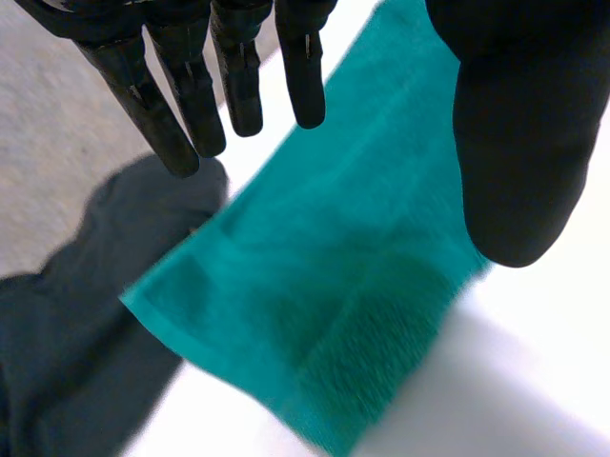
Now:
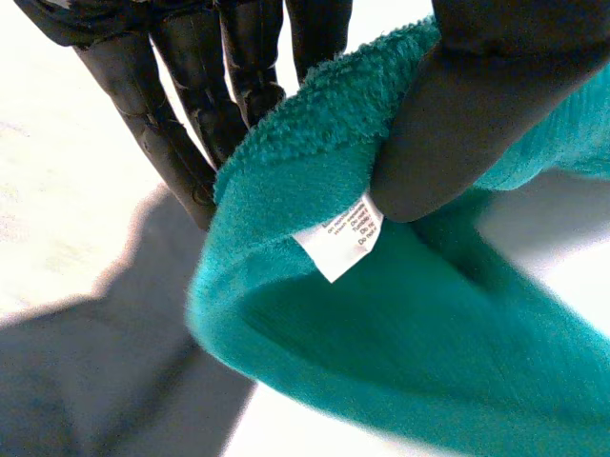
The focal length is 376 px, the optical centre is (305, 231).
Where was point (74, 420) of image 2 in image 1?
[8, 381]
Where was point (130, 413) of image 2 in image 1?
[63, 374]
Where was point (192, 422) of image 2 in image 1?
[122, 383]
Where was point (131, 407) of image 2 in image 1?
[64, 369]
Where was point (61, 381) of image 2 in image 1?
out of view
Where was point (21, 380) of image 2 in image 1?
out of view
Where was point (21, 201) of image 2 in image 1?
out of view
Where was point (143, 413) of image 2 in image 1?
[76, 375]
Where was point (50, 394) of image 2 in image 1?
out of view
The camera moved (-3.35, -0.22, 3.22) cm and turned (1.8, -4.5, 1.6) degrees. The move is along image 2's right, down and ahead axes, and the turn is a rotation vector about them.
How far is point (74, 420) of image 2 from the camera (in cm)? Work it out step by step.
Match in image 1: (8, 381)
Lens distortion: small
Corrected for the turn = (8, 381) rotated by (-1.8, 4.5, -1.6) degrees = (54, 394)
Disparity in y = 394 − 420 = -26 px
Pixels from centre = 394 − 231 = 163 px
Depth = (focal length × move down − pixels from centre × move ahead) ÷ disparity = (376 × (-0.22) − 163 × 3.22) ÷ (-26) = (-82.72 − 524.86) ÷ (-26) = -607.58 ÷ (-26) = 23.4 cm
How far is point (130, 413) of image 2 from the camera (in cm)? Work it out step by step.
Match in image 1: (63, 374)
Lens distortion: small
Corrected for the turn = (63, 374) rotated by (-1.8, 4.5, -1.6) degrees = (104, 387)
Disparity in x = 104 − 130 = -26 px
Pixels from centre = 104 − 305 = -201 px
Depth = (focal length × move right − pixels from centre × move ahead) ÷ disparity = (376 × (-3.35) − (-201) × 3.22) ÷ (-26) = (-1259.6 − (-647.22)) ÷ (-26) = -612.38 ÷ (-26) = 23.6 cm
